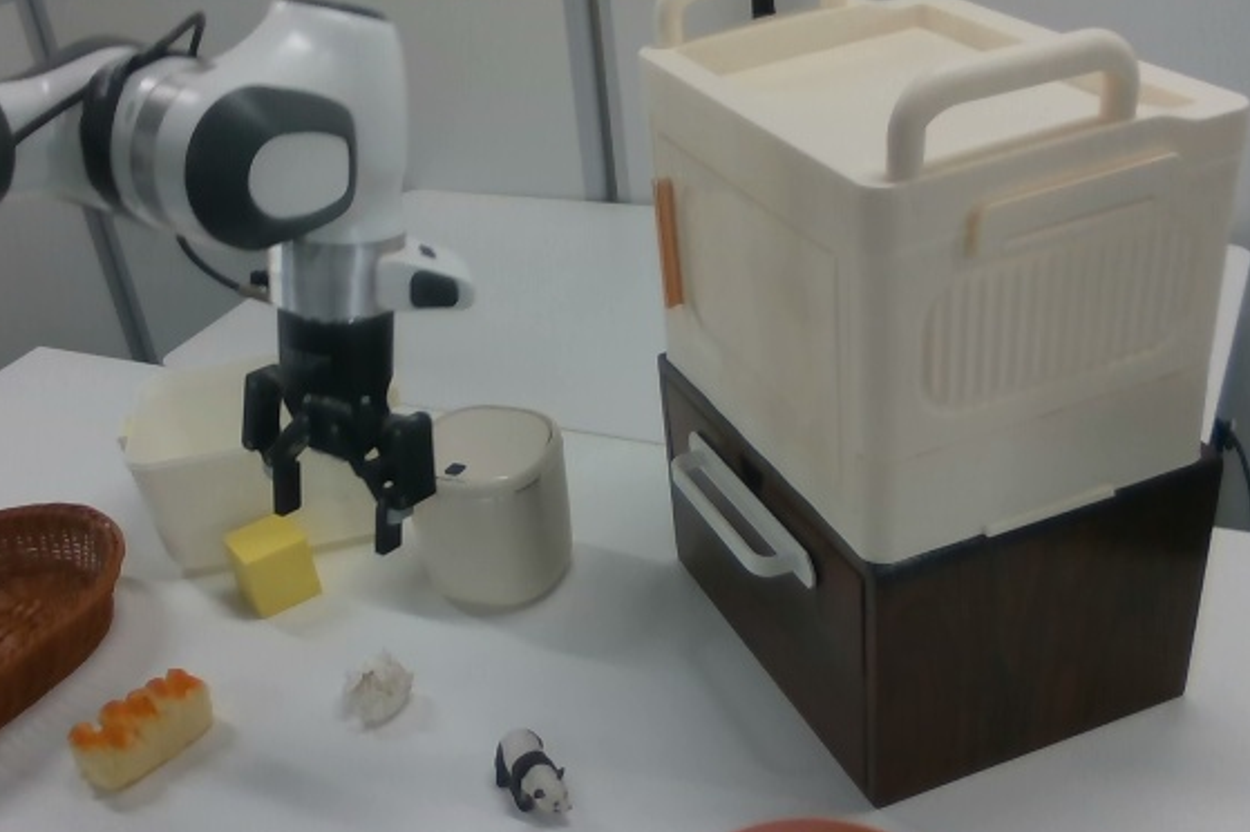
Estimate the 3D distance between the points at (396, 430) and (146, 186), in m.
0.217
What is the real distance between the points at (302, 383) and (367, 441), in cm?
5.9
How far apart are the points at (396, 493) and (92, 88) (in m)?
0.303
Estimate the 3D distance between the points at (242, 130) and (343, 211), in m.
0.101
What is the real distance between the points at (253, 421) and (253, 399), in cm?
1.7
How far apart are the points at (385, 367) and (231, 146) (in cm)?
20.4
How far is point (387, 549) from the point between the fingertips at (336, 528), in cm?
5.0
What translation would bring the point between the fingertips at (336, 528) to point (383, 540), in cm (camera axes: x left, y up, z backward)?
-3.8, -0.7, 3.5
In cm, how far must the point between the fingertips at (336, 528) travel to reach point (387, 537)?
5.3
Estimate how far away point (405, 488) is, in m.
0.886
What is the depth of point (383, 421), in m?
0.887
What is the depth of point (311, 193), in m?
0.759
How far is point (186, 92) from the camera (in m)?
0.728
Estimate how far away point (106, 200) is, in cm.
78.3
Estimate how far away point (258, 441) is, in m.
0.948
